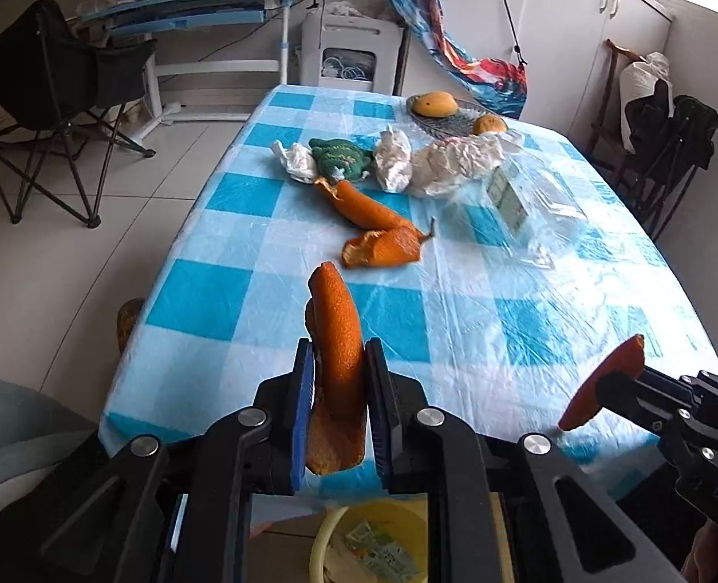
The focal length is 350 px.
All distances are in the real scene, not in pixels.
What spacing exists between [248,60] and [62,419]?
1.274m

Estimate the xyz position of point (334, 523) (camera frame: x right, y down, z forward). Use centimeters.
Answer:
(-1.8, 20.7, 26.3)

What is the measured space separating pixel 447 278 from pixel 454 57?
113.1cm

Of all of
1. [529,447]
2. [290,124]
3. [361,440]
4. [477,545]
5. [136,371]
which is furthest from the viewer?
[290,124]

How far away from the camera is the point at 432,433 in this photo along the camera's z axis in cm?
7.6

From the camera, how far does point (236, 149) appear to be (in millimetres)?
312

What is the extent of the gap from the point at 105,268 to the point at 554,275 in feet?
2.965

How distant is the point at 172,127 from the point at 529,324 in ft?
4.922

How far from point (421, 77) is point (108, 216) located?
116.1cm

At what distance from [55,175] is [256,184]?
126.0 centimetres

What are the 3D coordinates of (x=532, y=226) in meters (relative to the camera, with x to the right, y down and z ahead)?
(0.129, -0.045, 0.235)

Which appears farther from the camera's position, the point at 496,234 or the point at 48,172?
the point at 48,172

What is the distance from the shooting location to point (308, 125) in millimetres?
367

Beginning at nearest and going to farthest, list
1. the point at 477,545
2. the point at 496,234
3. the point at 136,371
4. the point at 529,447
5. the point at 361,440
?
1. the point at 477,545
2. the point at 529,447
3. the point at 361,440
4. the point at 136,371
5. the point at 496,234

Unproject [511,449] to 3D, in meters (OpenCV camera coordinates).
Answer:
(0.038, 0.040, 0.076)

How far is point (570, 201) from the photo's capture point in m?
0.236

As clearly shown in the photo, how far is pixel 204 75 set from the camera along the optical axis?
1241mm

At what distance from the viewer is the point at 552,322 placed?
222mm

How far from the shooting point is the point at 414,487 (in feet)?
0.234

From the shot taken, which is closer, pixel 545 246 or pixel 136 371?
pixel 136 371

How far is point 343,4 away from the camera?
0.954 m

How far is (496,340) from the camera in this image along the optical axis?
20.8cm
